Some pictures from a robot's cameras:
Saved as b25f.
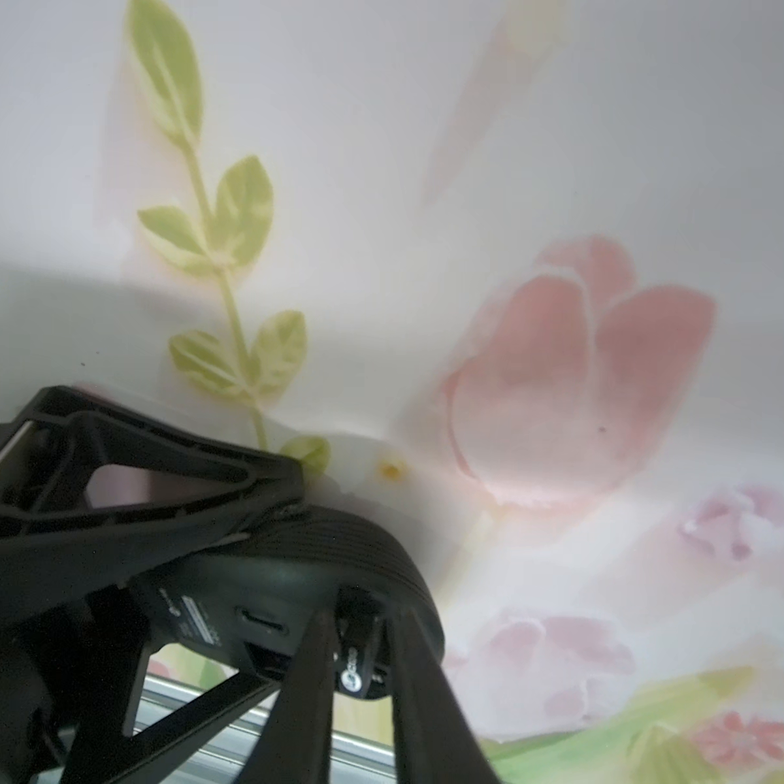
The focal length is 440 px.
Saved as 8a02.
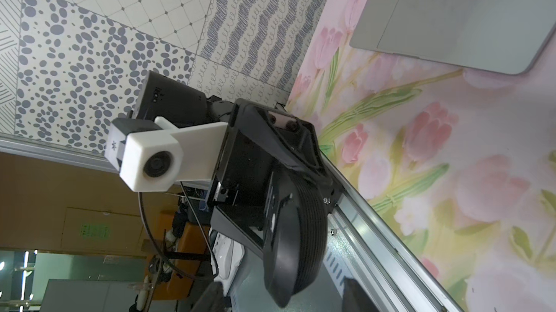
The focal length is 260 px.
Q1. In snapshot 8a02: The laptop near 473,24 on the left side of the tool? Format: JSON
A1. {"result": false}

